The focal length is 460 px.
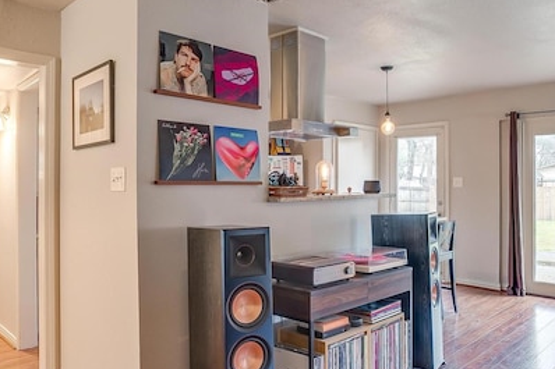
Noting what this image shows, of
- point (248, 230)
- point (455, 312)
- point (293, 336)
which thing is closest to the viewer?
point (248, 230)

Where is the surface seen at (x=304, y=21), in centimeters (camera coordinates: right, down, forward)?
(19, -113, 323)

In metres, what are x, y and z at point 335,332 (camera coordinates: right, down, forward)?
(0.32, 0.81, 2.51)

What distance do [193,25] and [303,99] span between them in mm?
1049

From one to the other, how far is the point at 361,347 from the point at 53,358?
198 cm

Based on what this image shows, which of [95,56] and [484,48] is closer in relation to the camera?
[95,56]

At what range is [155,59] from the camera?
2321 millimetres

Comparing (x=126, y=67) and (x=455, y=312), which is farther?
(x=455, y=312)

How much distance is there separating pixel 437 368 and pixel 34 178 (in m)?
3.50

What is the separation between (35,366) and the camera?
3.43 meters

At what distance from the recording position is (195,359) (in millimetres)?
2261

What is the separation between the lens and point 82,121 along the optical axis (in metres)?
2.72

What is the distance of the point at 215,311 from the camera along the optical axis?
80.3 inches

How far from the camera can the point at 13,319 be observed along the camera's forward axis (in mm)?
3909

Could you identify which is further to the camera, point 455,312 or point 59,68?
point 455,312

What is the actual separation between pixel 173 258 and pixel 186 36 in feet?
3.77

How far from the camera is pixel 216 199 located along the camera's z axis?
2.53m

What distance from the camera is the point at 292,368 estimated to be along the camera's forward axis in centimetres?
241

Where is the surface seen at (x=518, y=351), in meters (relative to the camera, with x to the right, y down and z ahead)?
(1.87, 1.30, 3.52)

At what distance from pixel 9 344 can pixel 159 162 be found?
274cm

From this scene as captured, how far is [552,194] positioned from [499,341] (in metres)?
2.28

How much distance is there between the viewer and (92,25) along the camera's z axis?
2.67m

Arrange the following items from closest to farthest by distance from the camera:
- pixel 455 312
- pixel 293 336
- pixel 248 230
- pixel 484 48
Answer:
pixel 248 230, pixel 293 336, pixel 484 48, pixel 455 312
